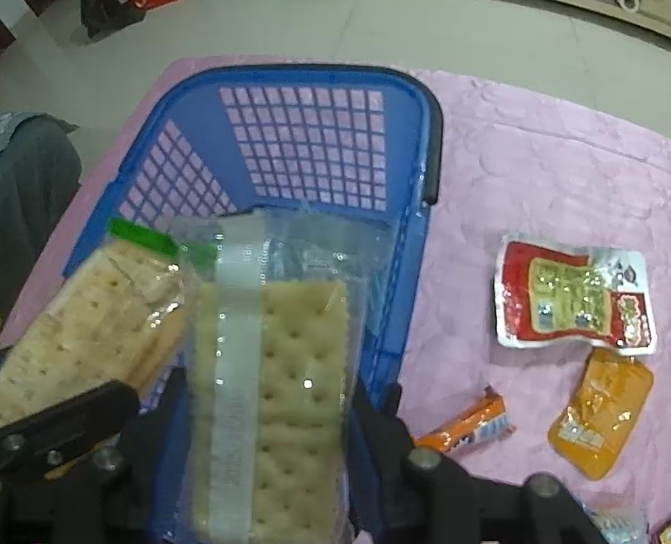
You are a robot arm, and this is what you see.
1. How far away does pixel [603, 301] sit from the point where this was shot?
Around 264 mm.
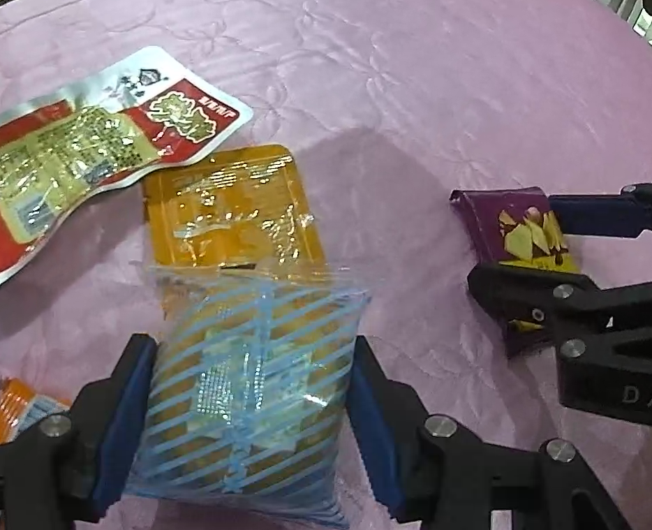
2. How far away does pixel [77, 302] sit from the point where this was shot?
Around 135 mm.
